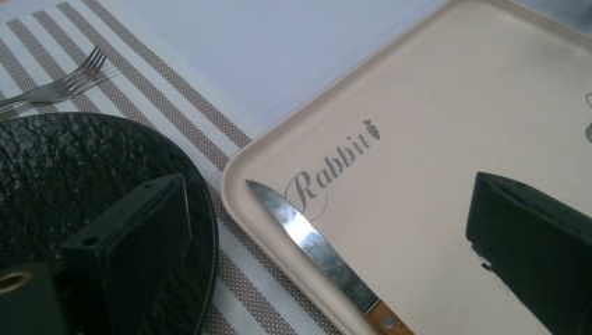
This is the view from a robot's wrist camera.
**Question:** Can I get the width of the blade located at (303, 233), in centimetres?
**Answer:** 1.5 centimetres

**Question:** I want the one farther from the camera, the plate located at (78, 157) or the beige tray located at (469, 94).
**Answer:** the beige tray

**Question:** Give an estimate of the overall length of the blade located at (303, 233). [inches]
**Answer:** 3.9 inches

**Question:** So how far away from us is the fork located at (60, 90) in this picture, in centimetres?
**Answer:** 24.2 centimetres

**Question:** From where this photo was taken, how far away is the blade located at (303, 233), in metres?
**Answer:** 0.187 metres

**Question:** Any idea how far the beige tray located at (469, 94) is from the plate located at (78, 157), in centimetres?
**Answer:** 30.8 centimetres

